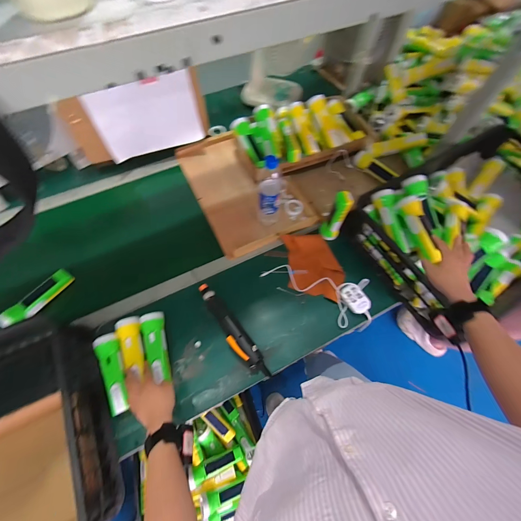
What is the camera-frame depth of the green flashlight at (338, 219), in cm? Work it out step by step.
Opposite edges: (349, 191), (325, 239)
Actual size across the line of sight ≈ 14.9 cm
Apparent size = √((349 − 325)² + (239 − 191)²) = 54 px
Focal length ≈ 250 px
Distance from the camera = focal length × actual size ÷ apparent size = 250 × 14.9 ÷ 54 = 69.0 cm
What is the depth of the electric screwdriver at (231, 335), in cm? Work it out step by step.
Opposite edges: (199, 286), (265, 376)
Actual size across the line of sight ≈ 27.6 cm
Apparent size = √((265 − 199)² + (376 − 286)²) = 112 px
Distance from the camera = focal length × actual size ÷ apparent size = 250 × 27.6 ÷ 112 = 61.6 cm
